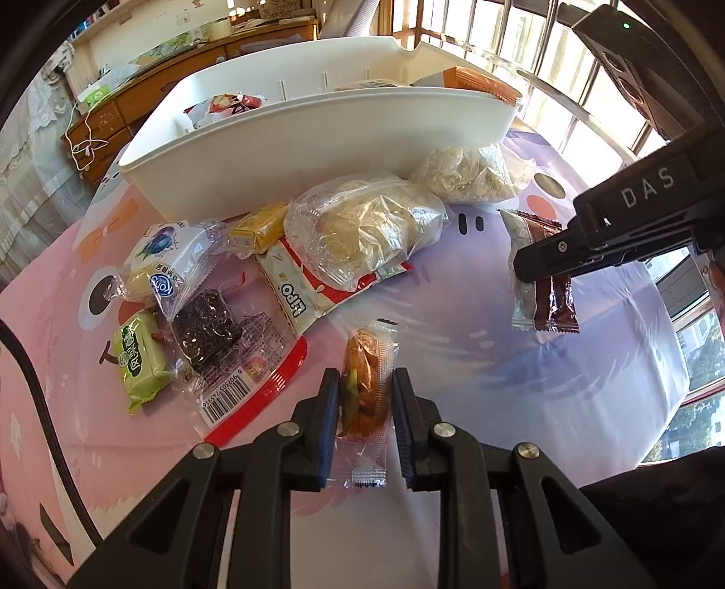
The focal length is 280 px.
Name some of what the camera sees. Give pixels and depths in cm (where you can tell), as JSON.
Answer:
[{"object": "long white bin", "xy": [317, 149], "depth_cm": 16.2}, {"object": "small clear packet", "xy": [369, 384]}]

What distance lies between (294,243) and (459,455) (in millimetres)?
125

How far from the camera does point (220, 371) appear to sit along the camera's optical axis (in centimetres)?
14.3

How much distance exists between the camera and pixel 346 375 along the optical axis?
4.48 inches

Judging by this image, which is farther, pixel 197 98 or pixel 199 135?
pixel 197 98

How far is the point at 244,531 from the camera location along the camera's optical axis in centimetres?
4.0

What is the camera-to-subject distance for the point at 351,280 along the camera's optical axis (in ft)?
0.41

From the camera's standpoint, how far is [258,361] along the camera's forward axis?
0.15m

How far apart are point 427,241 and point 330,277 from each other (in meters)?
0.07

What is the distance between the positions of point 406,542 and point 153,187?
0.863ft

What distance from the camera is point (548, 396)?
13.8cm

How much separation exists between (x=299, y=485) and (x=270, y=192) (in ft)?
0.61

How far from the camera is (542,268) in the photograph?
0.12 meters

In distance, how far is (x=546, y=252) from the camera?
0.11 m

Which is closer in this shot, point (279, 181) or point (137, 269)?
point (137, 269)

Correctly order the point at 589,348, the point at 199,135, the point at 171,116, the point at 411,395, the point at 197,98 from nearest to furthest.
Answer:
the point at 411,395
the point at 199,135
the point at 589,348
the point at 171,116
the point at 197,98

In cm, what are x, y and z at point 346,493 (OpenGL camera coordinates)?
(-0.7, -9.6, -12.1)

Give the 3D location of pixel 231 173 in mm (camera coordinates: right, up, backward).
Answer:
(-86, 89, -156)
